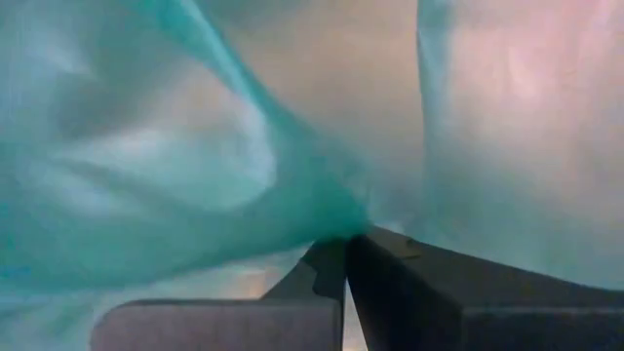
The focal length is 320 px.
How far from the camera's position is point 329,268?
70mm

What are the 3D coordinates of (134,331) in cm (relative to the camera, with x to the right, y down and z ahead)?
(-2.1, 1.8, 3.6)

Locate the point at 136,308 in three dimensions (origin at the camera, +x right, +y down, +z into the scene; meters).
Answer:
(-0.021, 0.015, 0.037)

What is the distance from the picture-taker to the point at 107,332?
0.039m

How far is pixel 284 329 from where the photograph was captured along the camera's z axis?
3.5 cm

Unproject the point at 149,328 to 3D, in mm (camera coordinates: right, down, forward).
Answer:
(-19, 17, 36)

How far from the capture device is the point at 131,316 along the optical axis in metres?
0.036

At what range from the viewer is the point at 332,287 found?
6.2 centimetres

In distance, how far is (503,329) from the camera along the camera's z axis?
3.4cm

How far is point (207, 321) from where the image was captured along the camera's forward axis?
0.035 metres

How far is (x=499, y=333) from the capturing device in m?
0.034

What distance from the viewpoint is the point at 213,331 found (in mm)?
36
